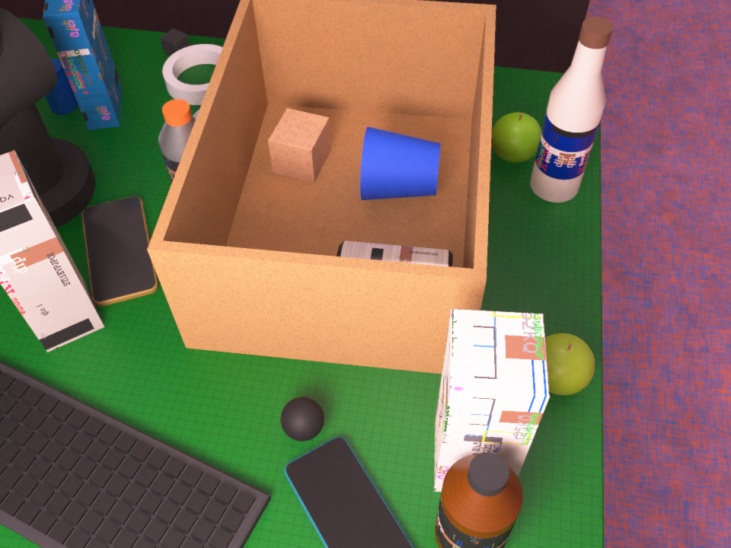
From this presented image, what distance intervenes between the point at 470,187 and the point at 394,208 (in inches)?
3.98

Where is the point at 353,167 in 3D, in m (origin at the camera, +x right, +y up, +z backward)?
(-0.015, 0.136, -0.963)

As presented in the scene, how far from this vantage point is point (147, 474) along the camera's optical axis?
2.326 feet

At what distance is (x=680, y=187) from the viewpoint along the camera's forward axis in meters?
1.78

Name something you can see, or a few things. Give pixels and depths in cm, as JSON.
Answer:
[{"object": "cup", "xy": [397, 166], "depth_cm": 86.5}, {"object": "bottle", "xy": [478, 503], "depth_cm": 58.2}]

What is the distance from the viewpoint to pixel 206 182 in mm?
793

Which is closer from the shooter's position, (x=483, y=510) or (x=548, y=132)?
(x=483, y=510)

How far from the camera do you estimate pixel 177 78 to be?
3.526 ft

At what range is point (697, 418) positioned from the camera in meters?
1.43

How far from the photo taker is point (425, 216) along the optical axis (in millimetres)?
912

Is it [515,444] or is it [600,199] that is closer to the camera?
[515,444]

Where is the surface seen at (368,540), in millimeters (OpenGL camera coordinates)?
(2, -239, -679)

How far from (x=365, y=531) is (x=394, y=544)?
0.091 feet

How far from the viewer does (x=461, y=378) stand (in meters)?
0.56

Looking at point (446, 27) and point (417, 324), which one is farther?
point (446, 27)

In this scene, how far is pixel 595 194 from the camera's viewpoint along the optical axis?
0.93 m

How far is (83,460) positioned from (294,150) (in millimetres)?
420

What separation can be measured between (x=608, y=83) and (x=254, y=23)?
1349 mm
